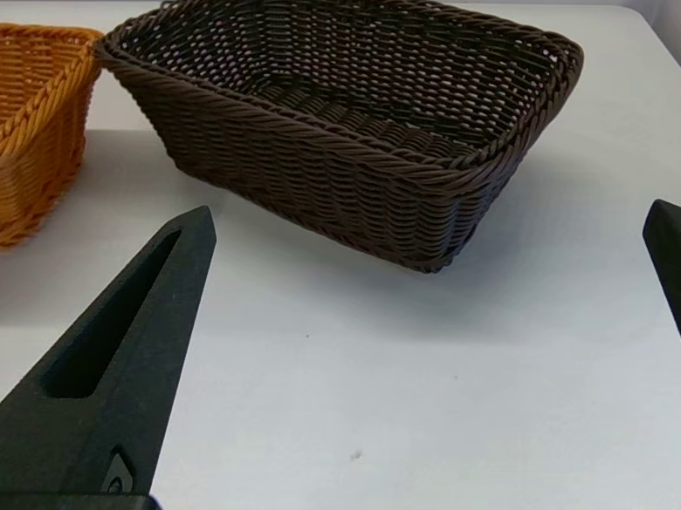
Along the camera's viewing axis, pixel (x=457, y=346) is 304 mm out.
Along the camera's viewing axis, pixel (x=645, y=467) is 248 mm out.
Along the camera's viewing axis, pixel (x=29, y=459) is 69 mm out.
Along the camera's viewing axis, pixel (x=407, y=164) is 281 mm out.
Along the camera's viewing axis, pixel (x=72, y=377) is 85 mm out.
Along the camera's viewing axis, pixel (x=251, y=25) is 482 mm out.
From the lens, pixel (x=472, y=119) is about 430 mm away.
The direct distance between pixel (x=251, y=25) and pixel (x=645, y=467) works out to 432 mm.
